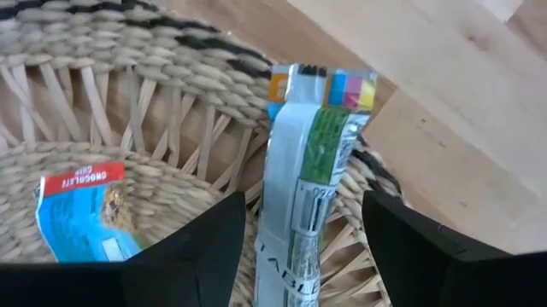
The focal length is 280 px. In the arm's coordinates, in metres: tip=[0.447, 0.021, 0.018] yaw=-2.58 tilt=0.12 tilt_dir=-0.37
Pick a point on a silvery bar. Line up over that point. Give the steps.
Silvery bar: pixel (304, 184)
Where the gripper would land: (303, 201)
Offset right in the image ≈ -0.001 m
Offset up in the image ≈ 0.011 m
Image right, in the arm's axes = (cos(yaw), sin(yaw)) = (cos(-2.58), sin(-2.58)) = (-0.846, -0.533)
Image up, in the arm's axes = (-sin(yaw), cos(yaw)) = (0.533, -0.846)
Move = offset right * image right + offset up * image up = -0.001 * (-0.846, -0.533) + 0.011 * (0.533, -0.846) = (0.007, -0.009) m
Target = tip + move = (0.447, 0.021) + (0.007, -0.009) = (0.454, 0.012) m
Length of the move = sqrt(0.007^2 + (-0.009)^2) = 0.011 m
Lined up before the move (within 0.02 m)? 0.011 < 0.02, so yes
